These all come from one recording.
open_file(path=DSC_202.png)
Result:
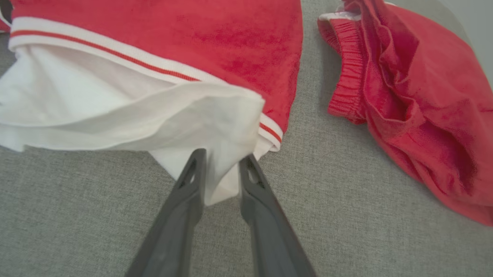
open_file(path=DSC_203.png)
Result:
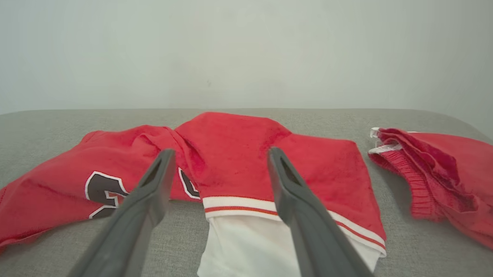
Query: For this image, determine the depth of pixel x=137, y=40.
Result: From the lens, pixel x=137, y=40 is about 579 millimeters away.
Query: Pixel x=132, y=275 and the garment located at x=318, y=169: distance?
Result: A string stretched from pixel x=132, y=275 to the garment located at x=318, y=169 would measure 194 millimeters.
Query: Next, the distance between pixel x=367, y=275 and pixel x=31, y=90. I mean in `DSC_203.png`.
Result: In the real scene, pixel x=367, y=275 and pixel x=31, y=90 are separated by 949 millimeters, point to point.
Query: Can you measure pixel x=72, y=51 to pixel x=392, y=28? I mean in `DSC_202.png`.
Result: Between pixel x=72, y=51 and pixel x=392, y=28, the distance is 186 millimeters.
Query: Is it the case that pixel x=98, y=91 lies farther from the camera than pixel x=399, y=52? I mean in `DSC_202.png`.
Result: no
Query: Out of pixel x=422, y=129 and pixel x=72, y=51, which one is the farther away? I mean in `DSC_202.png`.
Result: Seen from the camera, of pixel x=422, y=129 and pixel x=72, y=51 the further one is pixel x=422, y=129.
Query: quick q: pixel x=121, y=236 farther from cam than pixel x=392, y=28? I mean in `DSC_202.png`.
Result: no
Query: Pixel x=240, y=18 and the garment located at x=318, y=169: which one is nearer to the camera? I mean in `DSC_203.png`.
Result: Of the garment located at x=318, y=169 and pixel x=240, y=18, the one nearer the lens is the garment located at x=318, y=169.
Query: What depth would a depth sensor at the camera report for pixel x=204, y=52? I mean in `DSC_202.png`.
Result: Judging by eye, pixel x=204, y=52 is 140 millimeters from the camera.
